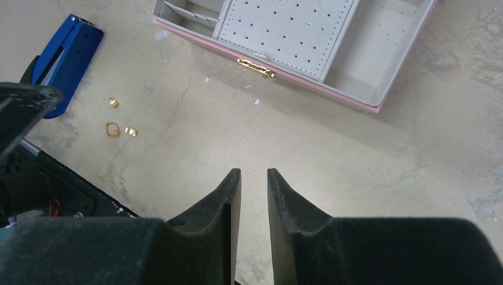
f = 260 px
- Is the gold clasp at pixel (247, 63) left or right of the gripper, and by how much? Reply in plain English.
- Estimate: 0.7 cm to the left.
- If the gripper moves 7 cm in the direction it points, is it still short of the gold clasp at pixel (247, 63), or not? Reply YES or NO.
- YES
